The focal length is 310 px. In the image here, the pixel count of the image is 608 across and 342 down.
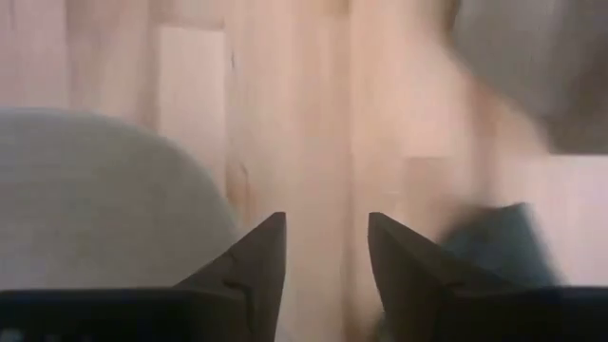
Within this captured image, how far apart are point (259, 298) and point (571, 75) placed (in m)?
0.301

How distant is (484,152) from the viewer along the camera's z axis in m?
0.264

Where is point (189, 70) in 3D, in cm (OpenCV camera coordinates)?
(-7.3, -6.6, 19.8)

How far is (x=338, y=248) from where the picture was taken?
22.8 centimetres

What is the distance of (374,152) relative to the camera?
23.5cm

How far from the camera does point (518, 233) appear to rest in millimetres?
225

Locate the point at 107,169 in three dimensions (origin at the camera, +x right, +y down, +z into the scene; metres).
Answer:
(-0.118, -0.002, 0.186)

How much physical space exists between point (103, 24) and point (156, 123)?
0.066m

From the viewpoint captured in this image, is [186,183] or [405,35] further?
[405,35]

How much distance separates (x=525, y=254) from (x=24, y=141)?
33.1 cm

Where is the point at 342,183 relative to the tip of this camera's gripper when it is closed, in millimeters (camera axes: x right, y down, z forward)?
(19, -10, 119)

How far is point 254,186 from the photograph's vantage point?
0.690 ft

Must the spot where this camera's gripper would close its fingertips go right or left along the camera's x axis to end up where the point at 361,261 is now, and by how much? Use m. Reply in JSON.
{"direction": "right", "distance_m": 0.034}

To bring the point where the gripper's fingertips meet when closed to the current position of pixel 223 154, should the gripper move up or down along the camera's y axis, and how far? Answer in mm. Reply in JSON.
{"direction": "up", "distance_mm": 31}

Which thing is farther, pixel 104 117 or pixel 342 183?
pixel 342 183

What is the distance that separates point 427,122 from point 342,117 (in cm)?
7.4

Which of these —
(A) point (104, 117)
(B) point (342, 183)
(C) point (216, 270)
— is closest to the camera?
(C) point (216, 270)

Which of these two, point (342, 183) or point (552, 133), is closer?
point (342, 183)

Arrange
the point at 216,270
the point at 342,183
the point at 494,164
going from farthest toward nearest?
the point at 494,164
the point at 342,183
the point at 216,270

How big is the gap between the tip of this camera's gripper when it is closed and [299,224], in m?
0.112

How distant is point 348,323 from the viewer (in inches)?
9.05

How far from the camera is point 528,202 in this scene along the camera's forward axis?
0.916 ft

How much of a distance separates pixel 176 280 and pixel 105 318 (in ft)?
0.590

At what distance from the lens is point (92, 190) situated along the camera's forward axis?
0.601ft

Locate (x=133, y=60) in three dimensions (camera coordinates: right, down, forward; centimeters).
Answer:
(-10.4, -7.0, 18.9)

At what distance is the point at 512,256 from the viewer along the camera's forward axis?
0.221 m

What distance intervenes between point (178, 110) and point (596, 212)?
395mm
